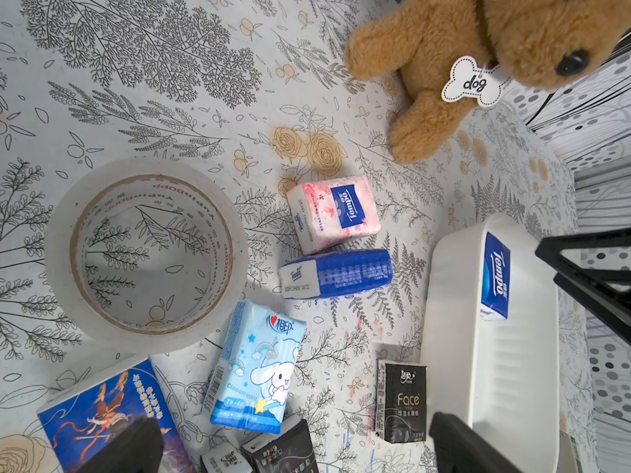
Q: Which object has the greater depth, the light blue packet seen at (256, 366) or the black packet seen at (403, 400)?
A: black packet
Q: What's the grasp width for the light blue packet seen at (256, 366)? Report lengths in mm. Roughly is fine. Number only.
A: 50
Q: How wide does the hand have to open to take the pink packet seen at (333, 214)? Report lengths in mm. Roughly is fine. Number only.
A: 48
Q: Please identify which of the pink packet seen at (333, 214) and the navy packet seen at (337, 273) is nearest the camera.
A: navy packet
